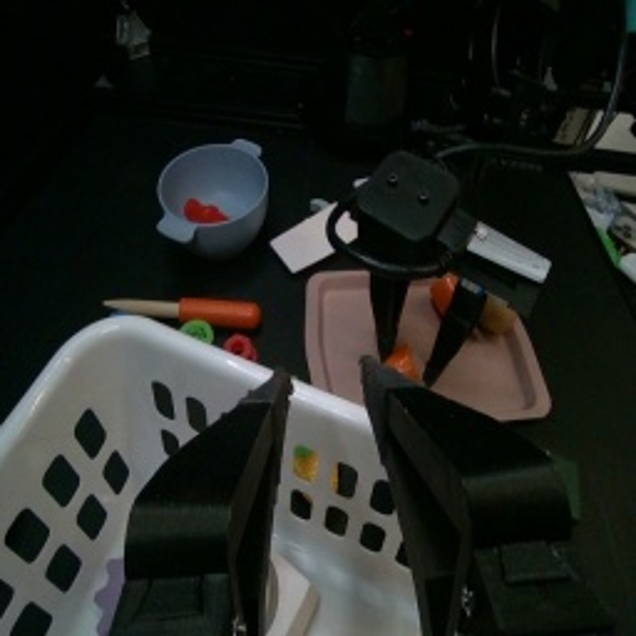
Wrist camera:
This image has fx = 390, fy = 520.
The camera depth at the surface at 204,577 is 69mm.
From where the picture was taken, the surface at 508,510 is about 71mm away.
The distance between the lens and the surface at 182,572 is 68mm.
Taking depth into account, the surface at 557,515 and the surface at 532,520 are 5mm apart.
